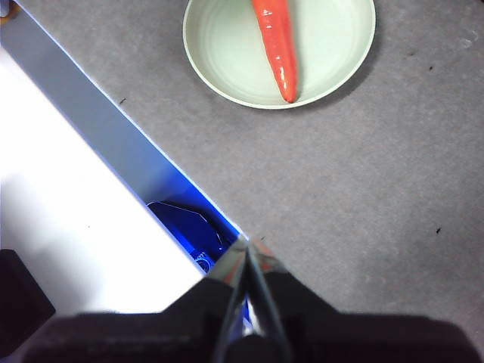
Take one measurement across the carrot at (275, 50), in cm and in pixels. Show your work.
Physical span ≈ 2.8 cm
Endpoints: (266, 52), (293, 47)
Apparent span = √((293 − 266)² + (52 − 47)²) = 27 px
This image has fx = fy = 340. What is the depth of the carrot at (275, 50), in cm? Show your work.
Depth = focal length × physical span / apparent span = 340 × 2.8 / 27 = 35.3 cm
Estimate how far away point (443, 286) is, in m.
0.30
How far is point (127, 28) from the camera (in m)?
0.40
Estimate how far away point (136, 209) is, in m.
0.34
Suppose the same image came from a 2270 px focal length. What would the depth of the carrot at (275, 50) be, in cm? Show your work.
Depth = focal length × physical span / apparent span = 2270 × 2.8 / 27 = 235.4 cm
